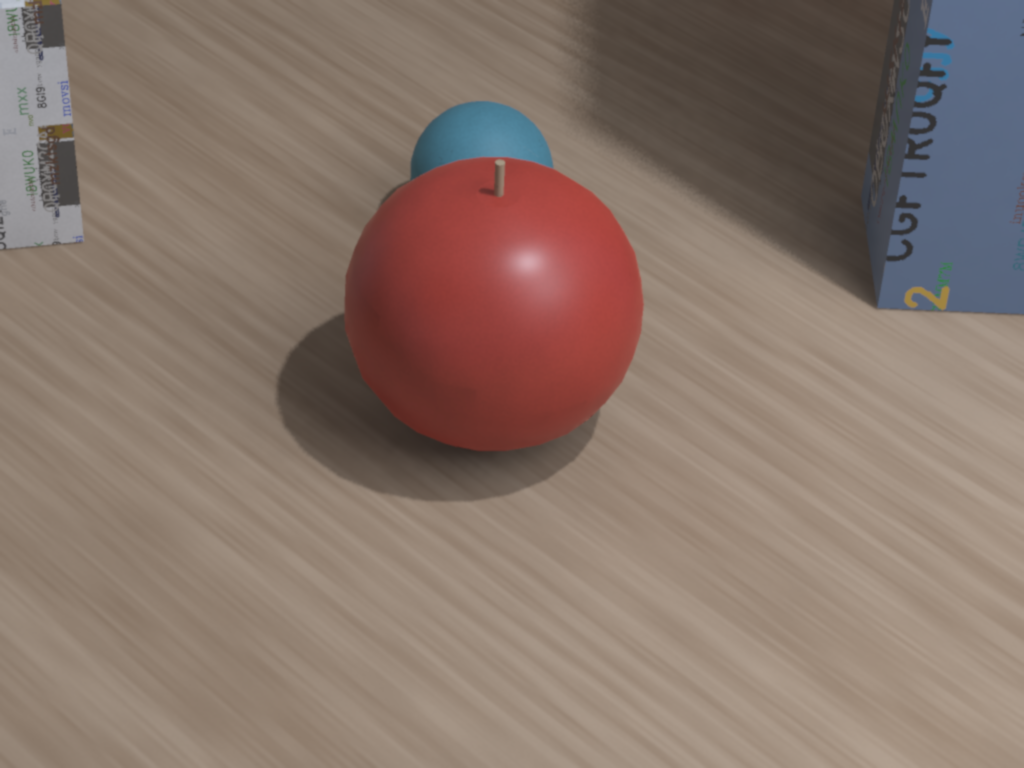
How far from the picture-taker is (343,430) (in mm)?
681

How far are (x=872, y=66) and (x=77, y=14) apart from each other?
26.7 cm

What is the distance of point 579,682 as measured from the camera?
615mm

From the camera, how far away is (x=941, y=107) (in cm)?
68.1

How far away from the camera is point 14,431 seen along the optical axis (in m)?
0.68

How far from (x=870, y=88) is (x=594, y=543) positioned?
0.23 meters

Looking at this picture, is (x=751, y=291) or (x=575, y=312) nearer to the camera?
(x=575, y=312)

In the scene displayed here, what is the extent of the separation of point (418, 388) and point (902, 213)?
0.16m

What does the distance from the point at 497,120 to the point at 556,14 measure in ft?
0.43

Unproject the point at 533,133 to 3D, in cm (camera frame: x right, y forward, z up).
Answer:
(0.6, 72.6, 7.4)

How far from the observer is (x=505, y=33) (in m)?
0.83

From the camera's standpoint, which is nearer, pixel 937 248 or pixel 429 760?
pixel 429 760

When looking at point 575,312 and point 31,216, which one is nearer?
point 575,312

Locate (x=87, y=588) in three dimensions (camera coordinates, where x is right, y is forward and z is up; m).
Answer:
(-0.109, 0.633, -0.052)

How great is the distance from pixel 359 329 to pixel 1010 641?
18.6cm

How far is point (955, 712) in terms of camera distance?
61.3cm

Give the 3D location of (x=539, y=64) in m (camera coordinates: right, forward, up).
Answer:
(0.009, 0.818, 0.106)

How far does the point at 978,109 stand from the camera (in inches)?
26.81

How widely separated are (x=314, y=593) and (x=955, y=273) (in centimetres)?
21.7

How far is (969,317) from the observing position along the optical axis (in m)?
0.73

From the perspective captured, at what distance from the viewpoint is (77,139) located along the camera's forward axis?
77.7 cm
